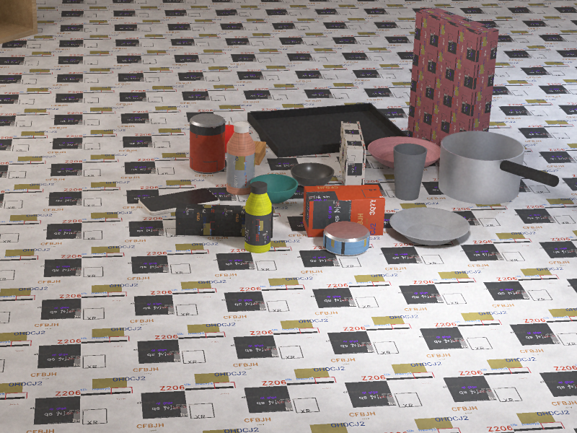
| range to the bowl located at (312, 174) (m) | 2.63 |
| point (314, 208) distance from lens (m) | 2.35 |
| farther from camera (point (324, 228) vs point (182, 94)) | point (182, 94) |
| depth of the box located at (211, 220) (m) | 2.35 |
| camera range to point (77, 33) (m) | 3.55 |
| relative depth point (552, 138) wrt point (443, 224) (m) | 0.47 |
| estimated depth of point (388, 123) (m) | 2.91 |
